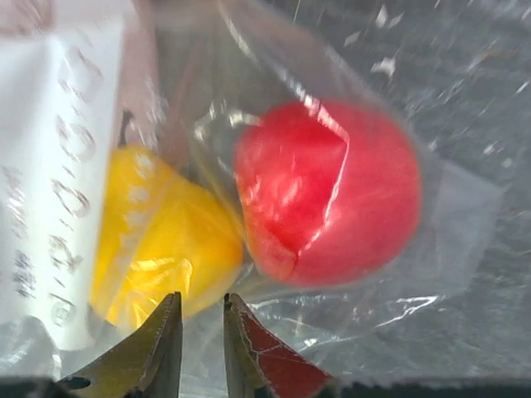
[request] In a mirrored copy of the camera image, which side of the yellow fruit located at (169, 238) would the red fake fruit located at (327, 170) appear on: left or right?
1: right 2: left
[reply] 2: left
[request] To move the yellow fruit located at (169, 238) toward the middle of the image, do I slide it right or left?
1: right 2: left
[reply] 1: right
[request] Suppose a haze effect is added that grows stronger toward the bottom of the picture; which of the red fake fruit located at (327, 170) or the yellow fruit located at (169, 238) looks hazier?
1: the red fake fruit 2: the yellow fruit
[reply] 2: the yellow fruit
